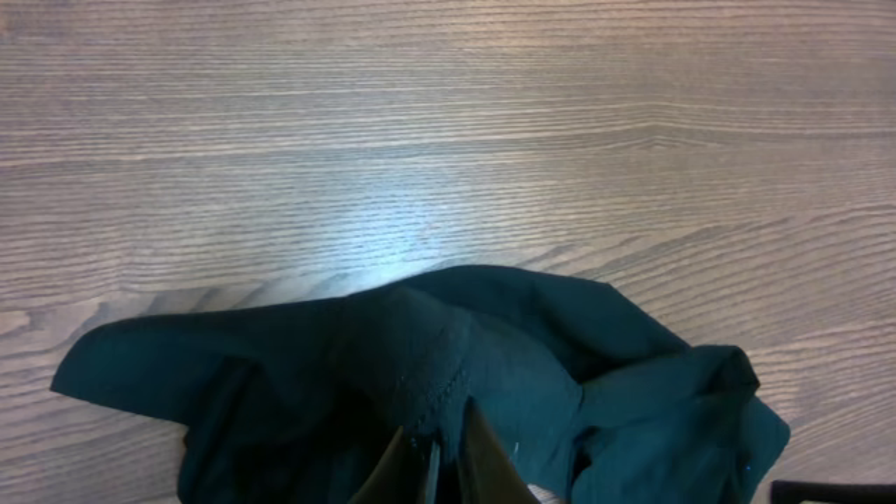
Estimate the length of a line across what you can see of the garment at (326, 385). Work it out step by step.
Physical size: about 51.0 cm
Edges: (53, 385), (758, 385)
Size in pixels = 758 - 53 = 705 px
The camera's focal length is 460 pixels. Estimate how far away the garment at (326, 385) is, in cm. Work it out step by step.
Distance = focal length * physical size / size in pixels = 460 * 51.0 / 705 = 33.3 cm
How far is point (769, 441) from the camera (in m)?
0.39
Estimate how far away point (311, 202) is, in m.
0.32
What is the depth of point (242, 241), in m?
0.31
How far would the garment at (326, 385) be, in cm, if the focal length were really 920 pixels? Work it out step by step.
Distance = focal length * physical size / size in pixels = 920 * 51.0 / 705 = 66.6 cm
